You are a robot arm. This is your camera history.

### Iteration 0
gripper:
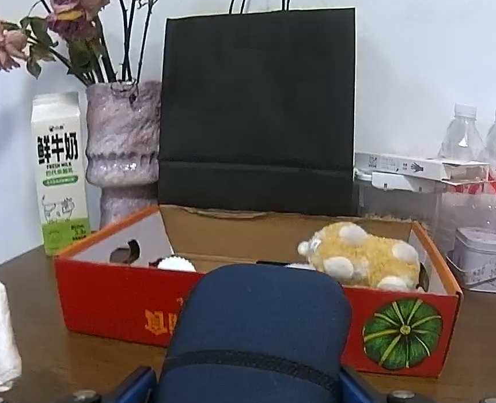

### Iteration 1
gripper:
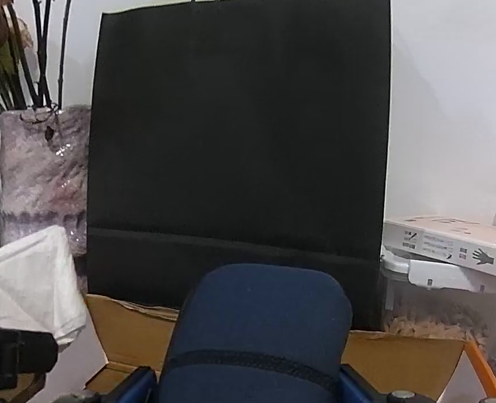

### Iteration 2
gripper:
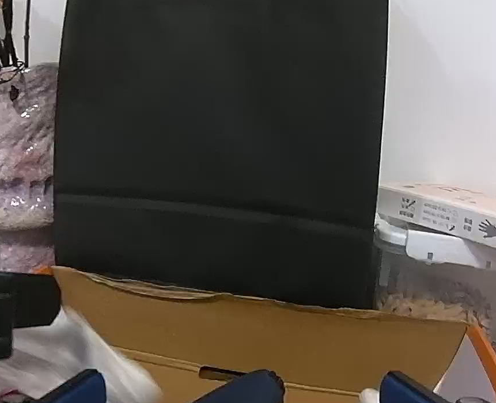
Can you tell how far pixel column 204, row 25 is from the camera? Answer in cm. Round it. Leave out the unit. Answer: 28
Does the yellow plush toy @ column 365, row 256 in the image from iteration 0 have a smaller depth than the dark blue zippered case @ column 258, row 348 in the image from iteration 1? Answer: no
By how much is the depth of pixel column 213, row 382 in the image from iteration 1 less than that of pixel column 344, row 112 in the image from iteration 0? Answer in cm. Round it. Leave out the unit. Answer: 37
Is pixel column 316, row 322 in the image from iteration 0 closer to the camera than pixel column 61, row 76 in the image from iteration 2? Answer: yes
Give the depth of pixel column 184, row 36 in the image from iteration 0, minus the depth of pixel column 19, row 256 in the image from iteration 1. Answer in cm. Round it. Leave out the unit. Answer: 36
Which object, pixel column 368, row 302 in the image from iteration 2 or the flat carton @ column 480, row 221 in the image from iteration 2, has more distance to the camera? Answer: pixel column 368, row 302 in the image from iteration 2
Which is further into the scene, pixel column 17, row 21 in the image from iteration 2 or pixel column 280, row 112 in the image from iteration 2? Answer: pixel column 17, row 21 in the image from iteration 2
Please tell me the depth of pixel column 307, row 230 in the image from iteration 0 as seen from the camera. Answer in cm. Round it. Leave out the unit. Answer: 51
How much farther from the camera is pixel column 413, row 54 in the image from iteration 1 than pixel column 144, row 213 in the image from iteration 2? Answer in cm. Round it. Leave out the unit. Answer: 7
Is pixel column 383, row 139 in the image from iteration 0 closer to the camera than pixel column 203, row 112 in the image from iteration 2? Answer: no
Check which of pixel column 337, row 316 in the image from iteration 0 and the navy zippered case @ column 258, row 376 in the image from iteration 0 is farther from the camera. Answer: pixel column 337, row 316 in the image from iteration 0
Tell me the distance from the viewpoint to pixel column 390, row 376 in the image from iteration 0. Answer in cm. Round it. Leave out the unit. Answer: 29
